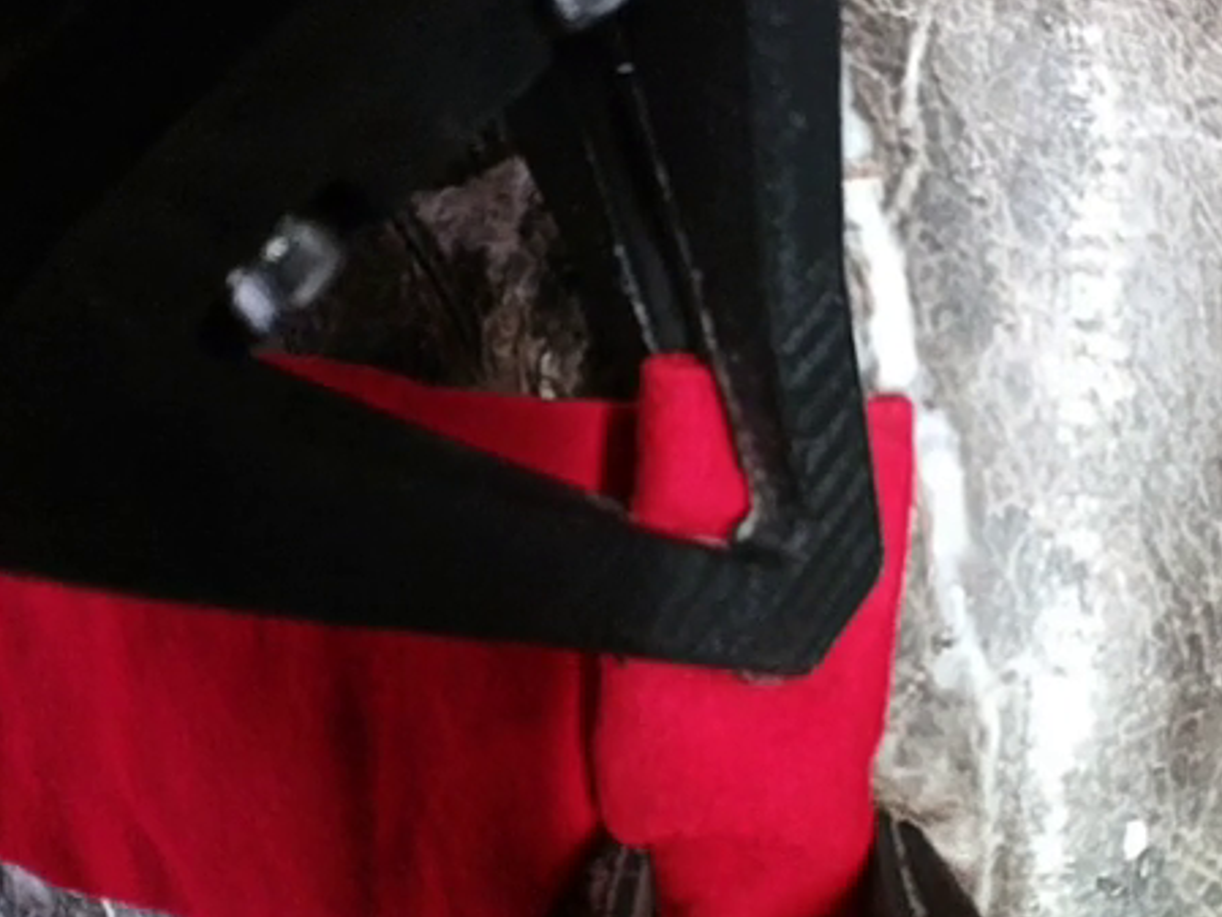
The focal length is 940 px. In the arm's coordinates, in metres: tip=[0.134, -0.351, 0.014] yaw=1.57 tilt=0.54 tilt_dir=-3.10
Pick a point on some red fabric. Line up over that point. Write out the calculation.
Red fabric: pixel (368, 806)
Going straight down, the gripper lands at: (757, 855)
Error right in the image ≈ -0.044 m
Error up in the image ≈ 0.003 m
Image right, in the arm's axes = (cos(yaw), sin(yaw)) = (cos(1.57), sin(1.57)) = (0.001, 1.000)
Image up, in the arm's axes = (-sin(yaw), cos(yaw)) = (-1.000, 0.001)
Move = error right × image right + error up × image up = -0.044 × (0.001, 1.000) + 0.003 × (-1.000, 0.001) = (-0.003, -0.044) m
New position = tip + move = (0.134, -0.351) + (-0.003, -0.044) = (0.131, -0.395) m
Distance to move = √((-0.003)² + (-0.044)²) = 0.044 m
Lined up before moving (within 0.02 m)? 0.044 ≥ 0.02, so no
